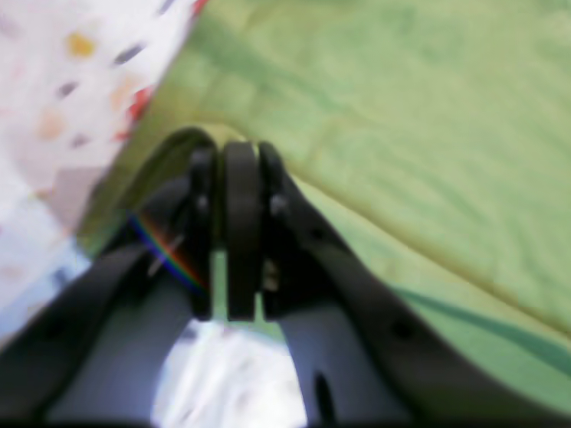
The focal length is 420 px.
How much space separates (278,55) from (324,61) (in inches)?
0.97

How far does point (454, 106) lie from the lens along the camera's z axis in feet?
0.793

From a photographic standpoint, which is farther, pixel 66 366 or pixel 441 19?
pixel 441 19

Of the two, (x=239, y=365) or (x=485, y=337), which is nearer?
(x=239, y=365)

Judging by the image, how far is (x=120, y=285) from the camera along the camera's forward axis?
70 mm

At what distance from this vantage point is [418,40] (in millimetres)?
234

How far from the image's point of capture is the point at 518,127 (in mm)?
270

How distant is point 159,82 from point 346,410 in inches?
5.97

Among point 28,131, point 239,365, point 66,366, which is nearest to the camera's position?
point 66,366

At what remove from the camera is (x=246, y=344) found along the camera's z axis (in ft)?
0.636

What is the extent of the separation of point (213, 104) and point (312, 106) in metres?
0.048

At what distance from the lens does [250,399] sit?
0.195 metres

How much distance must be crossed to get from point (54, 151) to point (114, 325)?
119 mm

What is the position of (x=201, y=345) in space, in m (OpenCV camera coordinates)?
(-0.038, 0.058, 0.184)

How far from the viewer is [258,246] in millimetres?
100

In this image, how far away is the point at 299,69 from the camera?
0.202 meters

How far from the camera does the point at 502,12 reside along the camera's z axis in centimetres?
26.5

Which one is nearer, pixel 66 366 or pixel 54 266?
pixel 66 366

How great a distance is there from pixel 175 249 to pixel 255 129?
0.119 metres

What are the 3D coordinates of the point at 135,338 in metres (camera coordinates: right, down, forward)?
(-0.028, 0.023, 0.077)

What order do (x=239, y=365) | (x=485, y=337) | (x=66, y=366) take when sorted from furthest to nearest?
(x=485, y=337) → (x=239, y=365) → (x=66, y=366)

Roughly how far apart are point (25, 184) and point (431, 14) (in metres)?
0.224

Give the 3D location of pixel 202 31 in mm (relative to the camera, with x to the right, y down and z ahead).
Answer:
(-38, -84, 184)
